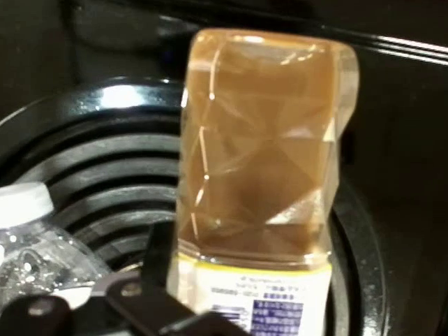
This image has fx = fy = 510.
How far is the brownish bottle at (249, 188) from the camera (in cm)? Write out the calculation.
Physical size ≈ 5.9 cm
Opposite edges: (180, 178), (331, 200)
Size in pixels = √((331 − 180)² + (200 − 178)²) = 153 px
Depth = focal length × physical size ÷ size in pixels = 510 × 5.9 ÷ 153 = 19.7 cm
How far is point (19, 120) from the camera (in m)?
0.237
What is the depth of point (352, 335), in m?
0.272
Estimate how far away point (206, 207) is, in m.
0.193
